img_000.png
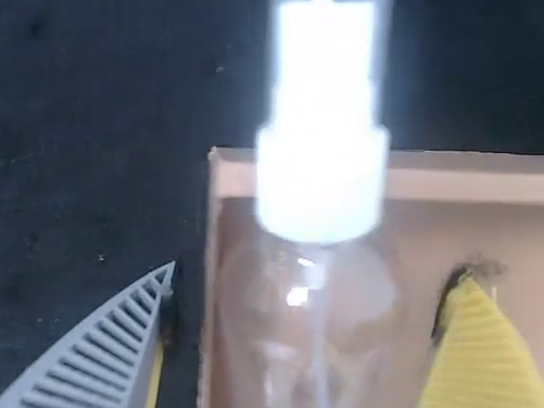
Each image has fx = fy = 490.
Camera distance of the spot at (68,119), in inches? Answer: 5.6 inches
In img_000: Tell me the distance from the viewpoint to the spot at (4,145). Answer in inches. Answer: 5.6 inches
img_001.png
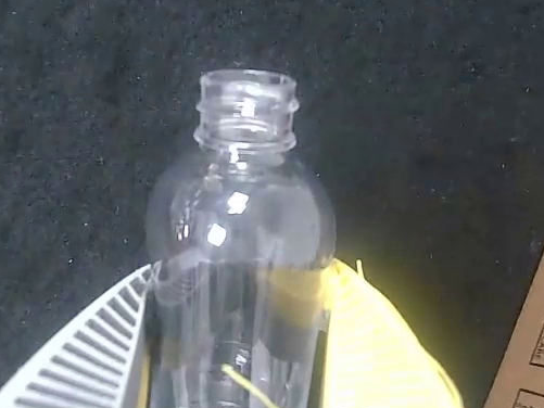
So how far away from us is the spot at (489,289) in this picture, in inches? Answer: 7.5 inches
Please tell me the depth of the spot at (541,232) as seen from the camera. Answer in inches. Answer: 7.8 inches
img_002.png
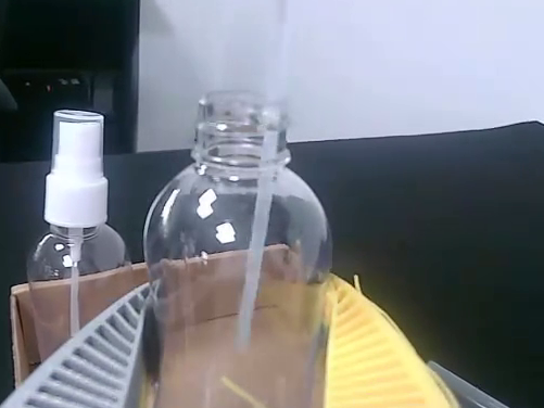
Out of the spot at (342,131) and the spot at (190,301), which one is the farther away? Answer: the spot at (342,131)
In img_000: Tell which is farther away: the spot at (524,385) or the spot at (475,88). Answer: the spot at (475,88)
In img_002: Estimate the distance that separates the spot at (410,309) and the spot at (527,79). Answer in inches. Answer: 20.5 inches
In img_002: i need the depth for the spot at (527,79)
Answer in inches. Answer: 28.6 inches
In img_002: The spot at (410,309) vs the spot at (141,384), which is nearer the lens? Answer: the spot at (141,384)
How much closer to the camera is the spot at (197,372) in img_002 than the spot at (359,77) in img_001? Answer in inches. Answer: 3.8 inches
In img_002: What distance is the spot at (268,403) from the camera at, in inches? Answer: 4.0 inches
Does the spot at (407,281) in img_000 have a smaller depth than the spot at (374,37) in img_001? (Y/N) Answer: Y
